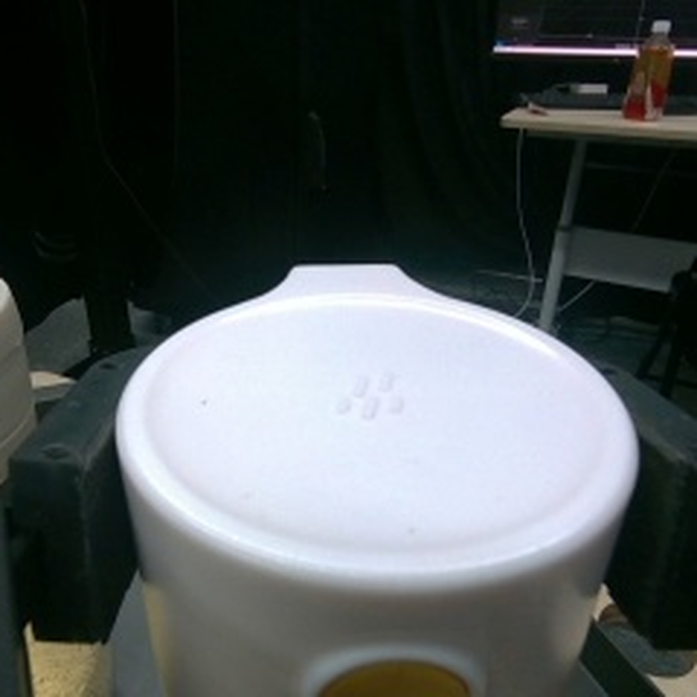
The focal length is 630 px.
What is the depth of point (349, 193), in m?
1.991
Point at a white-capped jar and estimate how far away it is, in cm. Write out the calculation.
Location: (378, 480)
Edge pixels: (123, 480), (637, 480)
Apparent size = 637 − 123 = 514 px
Actual size ≈ 5.3 cm
Distance from the camera = focal length × actual size ÷ apparent size = 630 × 5.3 ÷ 514 = 6.5 cm
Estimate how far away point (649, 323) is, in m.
2.030
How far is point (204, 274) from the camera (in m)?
1.881
